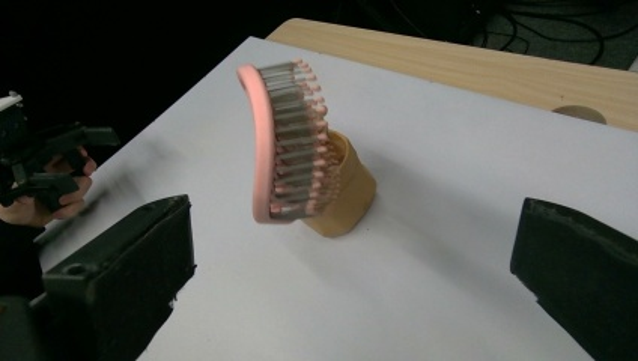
Query: How far into the scene is the holder at pixel (346, 197), counting from the camera?
Result: 0.283 m
Query: Straight-line distance, the holder at pixel (346, 197) to the brush at pixel (282, 148)?
Result: 0.151 m
Query: From where the camera stands, is the brush at pixel (282, 148) or point (473, 205) closer?
Result: the brush at pixel (282, 148)
Query: How far does point (404, 226) lie from the point of view of this shot?
Result: 0.299 m
Query: Under 0.3 m from the camera, point (467, 343)?
Result: yep
